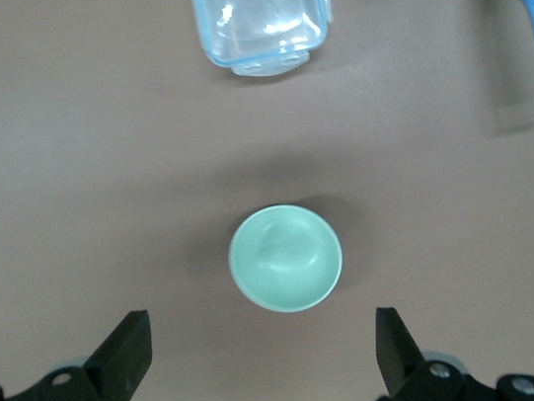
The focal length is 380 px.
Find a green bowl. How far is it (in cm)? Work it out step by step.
Position in the image: (284, 251)
Opposite edges: (229, 258), (341, 258)
Apparent size = 341 - 229 = 112 px
Physical size ≈ 13.6 cm
Depth = focal length · physical size / apparent size = 380 · 13.6 / 112 = 46.1 cm
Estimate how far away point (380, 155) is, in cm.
47.7
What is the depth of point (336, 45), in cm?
45.8
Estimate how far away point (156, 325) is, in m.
0.549
